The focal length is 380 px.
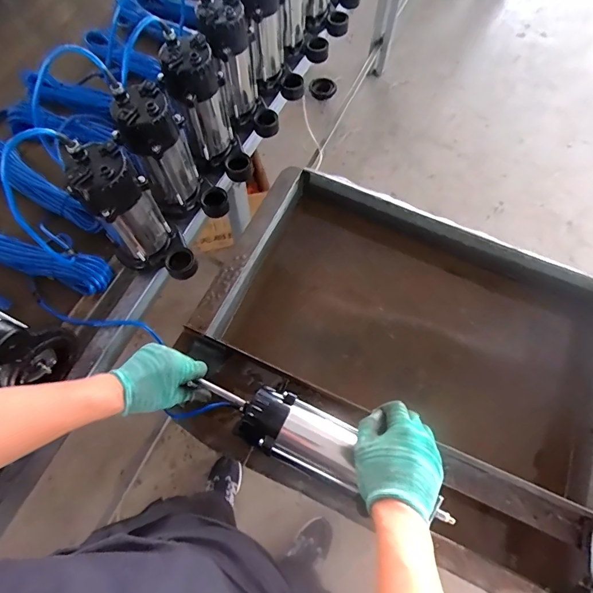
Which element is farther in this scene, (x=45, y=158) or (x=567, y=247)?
(x=567, y=247)

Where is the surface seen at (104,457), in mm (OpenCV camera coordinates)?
(-680, 568, 1349)

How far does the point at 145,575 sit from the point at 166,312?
1336 mm

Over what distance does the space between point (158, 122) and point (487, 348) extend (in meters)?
0.843

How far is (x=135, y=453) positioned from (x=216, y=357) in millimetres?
958

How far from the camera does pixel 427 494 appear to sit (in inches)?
16.70

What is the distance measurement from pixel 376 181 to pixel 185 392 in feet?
5.231

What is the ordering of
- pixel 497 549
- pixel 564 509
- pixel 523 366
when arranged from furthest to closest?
1. pixel 523 366
2. pixel 497 549
3. pixel 564 509

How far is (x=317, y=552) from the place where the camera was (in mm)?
1231

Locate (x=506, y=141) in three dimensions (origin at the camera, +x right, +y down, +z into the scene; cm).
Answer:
(109.9, -81.1, 199.6)

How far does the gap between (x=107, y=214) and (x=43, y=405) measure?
27.7 centimetres

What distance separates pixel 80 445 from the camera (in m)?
1.314

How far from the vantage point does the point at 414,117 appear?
2.048 metres

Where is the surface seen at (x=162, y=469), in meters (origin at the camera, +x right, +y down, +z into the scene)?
(-0.473, 0.611, 1.350)

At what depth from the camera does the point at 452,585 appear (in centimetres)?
132.3

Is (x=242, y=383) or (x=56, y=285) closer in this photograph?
(x=242, y=383)

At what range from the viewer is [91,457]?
1.333 metres

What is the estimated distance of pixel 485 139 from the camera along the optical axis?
1.996 meters

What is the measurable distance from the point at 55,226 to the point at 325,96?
1.620 m

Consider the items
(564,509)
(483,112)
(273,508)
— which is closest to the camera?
(564,509)

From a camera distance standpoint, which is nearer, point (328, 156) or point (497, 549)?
point (497, 549)

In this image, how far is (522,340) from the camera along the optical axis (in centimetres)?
87.7

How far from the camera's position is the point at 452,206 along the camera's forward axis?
6.245ft
